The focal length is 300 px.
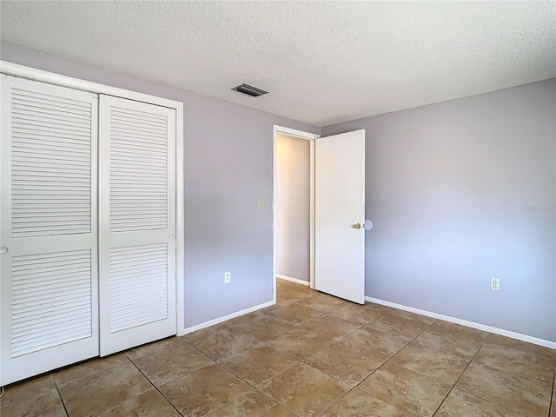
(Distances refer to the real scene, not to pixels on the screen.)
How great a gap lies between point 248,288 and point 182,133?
1.74 m

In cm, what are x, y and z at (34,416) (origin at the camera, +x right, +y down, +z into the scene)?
(-137, 117, 171)

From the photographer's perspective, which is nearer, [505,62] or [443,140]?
[505,62]

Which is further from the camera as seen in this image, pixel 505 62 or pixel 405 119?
pixel 405 119

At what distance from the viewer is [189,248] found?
2801 millimetres

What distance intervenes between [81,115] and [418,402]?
297cm

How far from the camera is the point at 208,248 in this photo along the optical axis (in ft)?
9.63

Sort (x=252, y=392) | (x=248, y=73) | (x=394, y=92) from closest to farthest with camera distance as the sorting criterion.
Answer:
1. (x=252, y=392)
2. (x=248, y=73)
3. (x=394, y=92)

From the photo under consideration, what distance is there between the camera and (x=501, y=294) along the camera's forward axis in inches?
109

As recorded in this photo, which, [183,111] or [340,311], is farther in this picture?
[340,311]

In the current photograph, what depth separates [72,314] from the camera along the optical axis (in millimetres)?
2207

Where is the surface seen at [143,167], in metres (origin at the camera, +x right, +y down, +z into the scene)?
(-1.11, -0.34, 2.52)

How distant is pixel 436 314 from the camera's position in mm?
3168

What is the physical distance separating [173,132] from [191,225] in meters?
0.84

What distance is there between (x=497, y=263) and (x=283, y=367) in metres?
2.15

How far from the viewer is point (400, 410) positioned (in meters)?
1.76

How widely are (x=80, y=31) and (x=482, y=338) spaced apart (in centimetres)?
382

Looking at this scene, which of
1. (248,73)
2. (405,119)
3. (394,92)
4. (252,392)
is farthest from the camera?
(405,119)

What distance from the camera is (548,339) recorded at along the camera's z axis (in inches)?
99.9

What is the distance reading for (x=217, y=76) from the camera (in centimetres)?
246

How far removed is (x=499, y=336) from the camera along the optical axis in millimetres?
2732

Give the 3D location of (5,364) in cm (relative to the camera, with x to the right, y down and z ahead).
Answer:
(-175, 100, 195)

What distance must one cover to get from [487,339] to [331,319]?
4.52 ft
